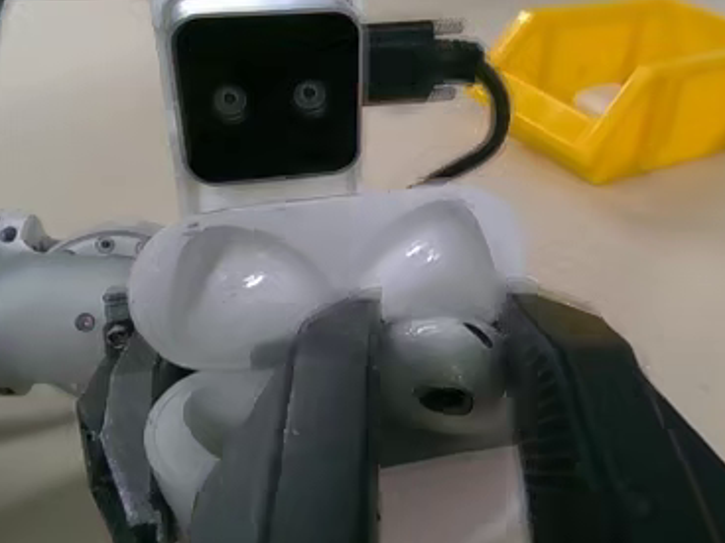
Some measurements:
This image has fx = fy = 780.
Operator: What depth does the camera see pixel [444, 341] at? (in mm) Answer in JSON.
Robot: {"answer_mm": 101}
Operator: Between pixel [416, 219] and pixel [662, 38], which is further from where the shot was taken? Answer in JSON.
Robot: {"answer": "pixel [662, 38]"}
Operator: Tell me the distance between pixel [71, 355] and pixel [331, 288]. (in mm) Answer in JSON.
Robot: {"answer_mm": 159}
Operator: How far apart are pixel [662, 38] and pixel [444, 341] in real space, point to point? (in mm) Answer in JSON.
Robot: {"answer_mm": 530}
Operator: Please tell me the depth of pixel [404, 284] as seen from the camera. (in mm) Answer in JSON.
Robot: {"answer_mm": 105}
